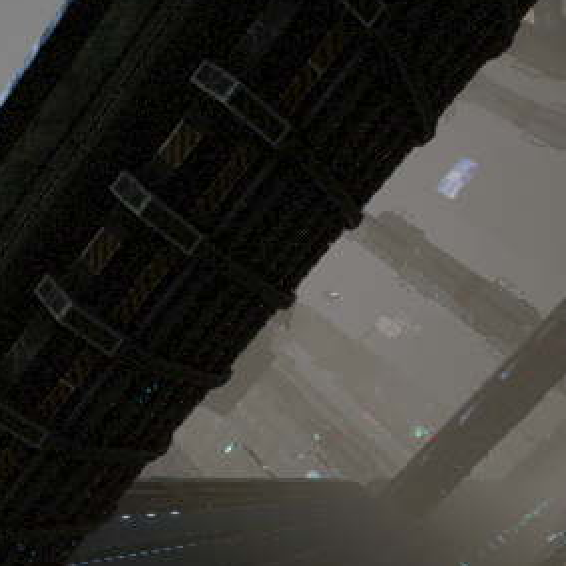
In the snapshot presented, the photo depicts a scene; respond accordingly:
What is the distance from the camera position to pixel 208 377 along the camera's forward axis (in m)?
7.81

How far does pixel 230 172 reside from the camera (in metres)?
6.31

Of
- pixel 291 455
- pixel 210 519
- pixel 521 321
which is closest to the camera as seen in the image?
pixel 210 519

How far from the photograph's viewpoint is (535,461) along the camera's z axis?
81918mm

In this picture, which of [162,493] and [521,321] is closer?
[162,493]

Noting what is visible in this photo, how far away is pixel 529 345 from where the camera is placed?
112ft

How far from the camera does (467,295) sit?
4508 centimetres

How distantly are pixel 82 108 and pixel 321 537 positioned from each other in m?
17.9

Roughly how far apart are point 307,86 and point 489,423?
29512 mm

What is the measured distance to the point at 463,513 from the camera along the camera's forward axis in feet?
151

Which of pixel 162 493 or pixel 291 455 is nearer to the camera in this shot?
pixel 162 493

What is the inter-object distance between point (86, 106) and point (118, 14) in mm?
968

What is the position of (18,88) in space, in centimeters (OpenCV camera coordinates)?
(-258, -188, 599)

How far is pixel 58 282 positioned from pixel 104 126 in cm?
166

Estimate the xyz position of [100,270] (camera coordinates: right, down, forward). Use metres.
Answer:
(-1.87, -0.12, 6.28)

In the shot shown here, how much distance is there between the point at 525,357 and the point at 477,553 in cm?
1339

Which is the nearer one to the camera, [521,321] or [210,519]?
[210,519]

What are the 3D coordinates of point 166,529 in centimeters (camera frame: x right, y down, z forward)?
(-268, 560, 1391)

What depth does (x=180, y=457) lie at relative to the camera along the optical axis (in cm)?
4326

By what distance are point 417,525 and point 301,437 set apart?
45929 millimetres

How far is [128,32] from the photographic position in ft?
21.5

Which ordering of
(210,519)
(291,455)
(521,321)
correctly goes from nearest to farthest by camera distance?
1. (210,519)
2. (521,321)
3. (291,455)

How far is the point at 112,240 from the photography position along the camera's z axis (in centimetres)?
632
